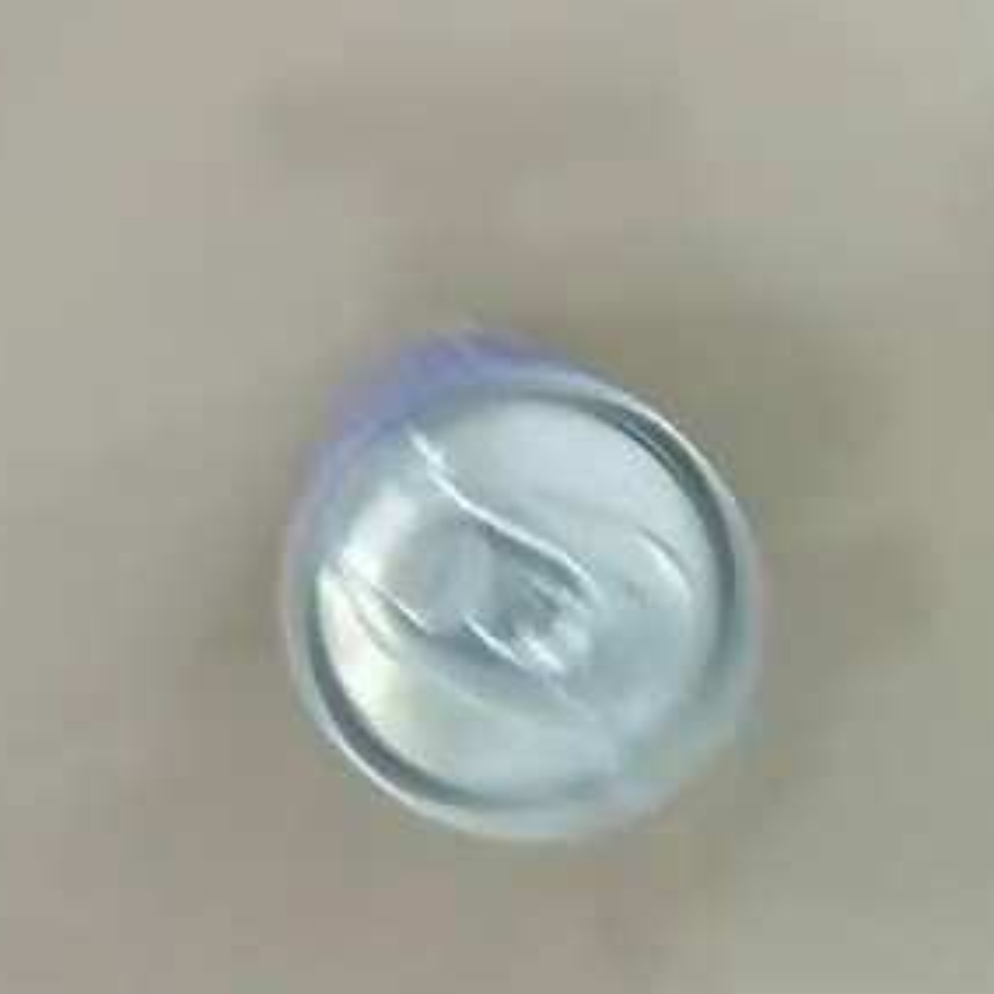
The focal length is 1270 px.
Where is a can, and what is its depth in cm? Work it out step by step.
Position in the image: (519, 561)
Opposite edges: (305, 493), (741, 710)
Apparent size = sqrt((741 - 305)**2 + (710 - 493)**2) = 487 px
Physical size ~ 5.6 cm
Depth = focal length * physical size / apparent size = 1270 * 5.6 / 487 = 14.6 cm
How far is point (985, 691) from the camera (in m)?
0.31
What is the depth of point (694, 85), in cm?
24.8
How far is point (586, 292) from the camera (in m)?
0.26
